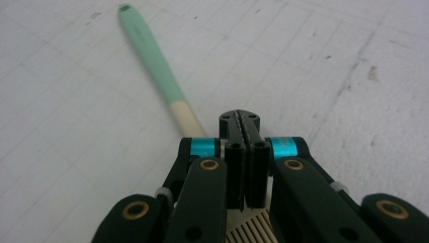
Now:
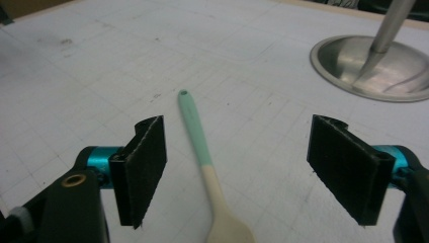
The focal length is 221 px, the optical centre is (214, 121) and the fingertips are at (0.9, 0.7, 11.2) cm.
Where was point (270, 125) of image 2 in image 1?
[256, 43]
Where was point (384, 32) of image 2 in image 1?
out of view
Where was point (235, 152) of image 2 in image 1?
[202, 88]
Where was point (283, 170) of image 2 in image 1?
[272, 112]
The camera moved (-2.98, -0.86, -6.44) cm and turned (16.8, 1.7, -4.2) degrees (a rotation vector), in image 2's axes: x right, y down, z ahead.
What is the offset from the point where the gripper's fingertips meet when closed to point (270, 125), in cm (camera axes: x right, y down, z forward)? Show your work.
In image 1: (256, 43)
Lens distortion: small
Without the rotation = (256, 43) rotated by (-16.8, -1.7, 4.2) degrees = (250, 114)
Shift in x = 250 − 270 = -20 px
Pixels from centre = 250 − 214 = 36 px
Depth = (focal length × move right − pixels from centre × move ahead) ÷ shift = (221 × (-2.98) − 36 × (-6.44)) ÷ (-20) = (-658.58 − (-231.84)) ÷ (-20) = -426.74 ÷ (-20) = 21.3 cm
Right of the camera = (x − centre x) × depth ÷ focal length = (270 − 214) × 21.3 ÷ 221 = 5.4 cm
Down from the camera = (y − centre y) × depth ÷ focal length = (125 − 121) × 21.3 ÷ 221 = 0.4 cm
Offset = (right, down, depth) − fingertips = (5.4, 0.4, 21.3) − (0.9, 0.7, 11.2) = (4.5, -0.3, 10.1) cm
If I closed now, would that point be between the fingertips? no
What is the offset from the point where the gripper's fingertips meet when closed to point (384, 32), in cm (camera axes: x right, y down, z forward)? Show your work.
In image 1: out of view, so can't triangulate
Estimated depth ≈ 24.6 cm
Right of the camera ≈ 19.2 cm
Down from the camera ≈ -9.9 cm
Offset = (right, down, depth) − fingertips = (19.2, -9.9, 24.6) − (0.9, 0.7, 11.2) = (18.3, -10.6, 13.4) cm
If I closed now, would that point be between the fingertips? no
